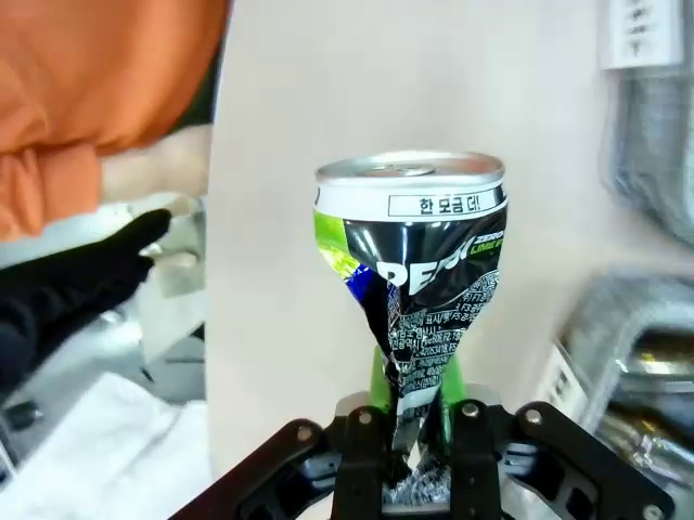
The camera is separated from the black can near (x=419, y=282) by 3.5 inches.
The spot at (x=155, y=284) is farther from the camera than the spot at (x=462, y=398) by 54.0 inches.
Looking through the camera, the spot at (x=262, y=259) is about 13.2 inches away.
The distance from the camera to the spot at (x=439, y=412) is 4.3 inches.
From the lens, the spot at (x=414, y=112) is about 10.4 inches away.
